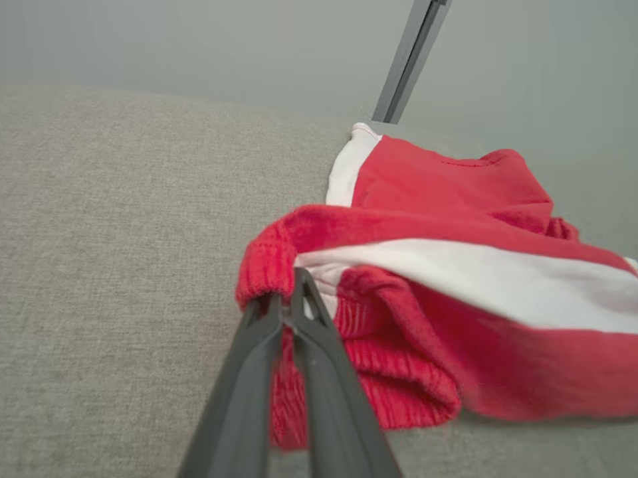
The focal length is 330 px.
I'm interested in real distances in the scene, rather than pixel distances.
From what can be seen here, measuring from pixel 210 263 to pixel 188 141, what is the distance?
5.16 inches

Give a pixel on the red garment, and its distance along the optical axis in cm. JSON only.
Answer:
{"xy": [486, 378], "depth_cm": 13.0}

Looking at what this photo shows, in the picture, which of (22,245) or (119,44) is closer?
(22,245)

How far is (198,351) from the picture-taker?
0.131 metres

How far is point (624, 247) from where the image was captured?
0.283 meters

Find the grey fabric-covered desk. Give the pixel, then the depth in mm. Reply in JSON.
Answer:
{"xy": [35, 265], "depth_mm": 139}

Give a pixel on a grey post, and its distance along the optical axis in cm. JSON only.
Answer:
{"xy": [410, 60], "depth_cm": 64.0}

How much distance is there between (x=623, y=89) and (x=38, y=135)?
3.341 ft

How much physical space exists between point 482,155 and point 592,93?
0.590 metres

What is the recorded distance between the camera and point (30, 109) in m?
0.244

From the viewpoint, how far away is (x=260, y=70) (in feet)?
1.901

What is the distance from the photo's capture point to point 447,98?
0.698 meters

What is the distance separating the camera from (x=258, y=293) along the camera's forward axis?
89 mm

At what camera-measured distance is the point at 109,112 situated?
265mm

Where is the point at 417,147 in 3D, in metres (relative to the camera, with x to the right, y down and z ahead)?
(0.092, -0.086, 0.319)

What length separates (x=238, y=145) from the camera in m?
0.260

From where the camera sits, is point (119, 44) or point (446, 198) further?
point (119, 44)

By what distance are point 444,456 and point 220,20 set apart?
62.1cm

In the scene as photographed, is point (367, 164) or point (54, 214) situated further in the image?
point (367, 164)

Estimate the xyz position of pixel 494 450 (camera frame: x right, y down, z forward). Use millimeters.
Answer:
(74, 89, 135)
